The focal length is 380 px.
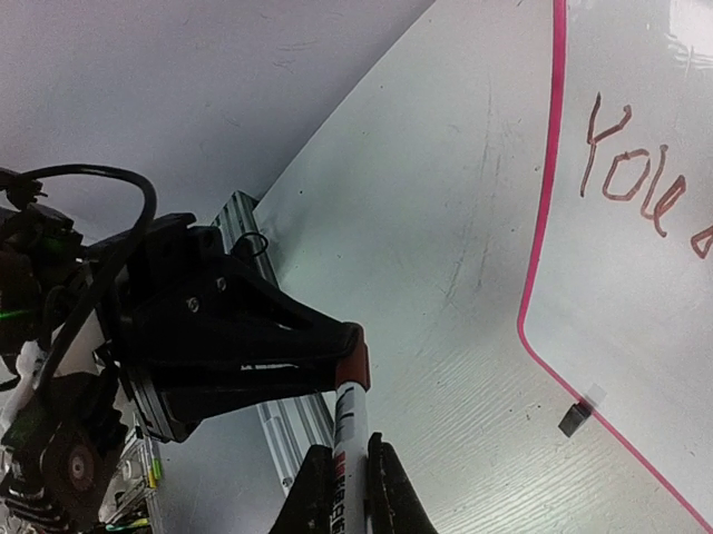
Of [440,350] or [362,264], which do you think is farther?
[362,264]

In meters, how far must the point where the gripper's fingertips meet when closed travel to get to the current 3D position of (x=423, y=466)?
0.263

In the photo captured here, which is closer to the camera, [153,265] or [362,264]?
[153,265]

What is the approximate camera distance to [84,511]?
8.2 cm

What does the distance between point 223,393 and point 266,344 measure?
30mm

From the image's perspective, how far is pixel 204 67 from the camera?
18.51 inches

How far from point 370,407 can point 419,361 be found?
0.072 metres

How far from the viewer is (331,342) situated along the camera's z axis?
0.137m

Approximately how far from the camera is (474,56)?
0.409 m

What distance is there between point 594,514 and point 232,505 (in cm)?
46.4

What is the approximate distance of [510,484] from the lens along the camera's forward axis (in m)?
0.257

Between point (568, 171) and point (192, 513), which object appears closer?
point (568, 171)

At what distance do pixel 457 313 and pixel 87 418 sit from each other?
0.304 m

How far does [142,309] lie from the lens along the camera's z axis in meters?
0.134

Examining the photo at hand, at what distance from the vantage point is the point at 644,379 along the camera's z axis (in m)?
0.164

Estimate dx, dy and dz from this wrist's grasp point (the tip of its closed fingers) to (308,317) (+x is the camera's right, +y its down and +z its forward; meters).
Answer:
(-0.018, -0.032, 0.058)

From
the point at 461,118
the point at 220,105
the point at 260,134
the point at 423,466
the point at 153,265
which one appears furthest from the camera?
the point at 260,134

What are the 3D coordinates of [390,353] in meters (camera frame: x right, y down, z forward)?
(0.042, 0.085, 0.376)

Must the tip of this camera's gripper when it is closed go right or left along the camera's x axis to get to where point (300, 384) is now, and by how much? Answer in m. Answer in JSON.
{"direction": "left", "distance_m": 0.020}

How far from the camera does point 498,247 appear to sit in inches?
12.99

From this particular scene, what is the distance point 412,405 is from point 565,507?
16.9 centimetres

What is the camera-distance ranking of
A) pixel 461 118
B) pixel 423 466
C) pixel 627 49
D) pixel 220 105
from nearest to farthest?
pixel 627 49, pixel 423 466, pixel 461 118, pixel 220 105

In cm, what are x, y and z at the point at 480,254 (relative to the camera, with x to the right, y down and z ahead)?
(12.2, -1.3, 34.0)

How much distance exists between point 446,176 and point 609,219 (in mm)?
257

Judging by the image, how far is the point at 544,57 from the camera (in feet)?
1.120

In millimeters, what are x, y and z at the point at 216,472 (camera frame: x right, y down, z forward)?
(-201, 312, 507)

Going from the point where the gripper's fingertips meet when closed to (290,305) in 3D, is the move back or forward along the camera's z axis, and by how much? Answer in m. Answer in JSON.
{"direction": "forward", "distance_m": 0.064}
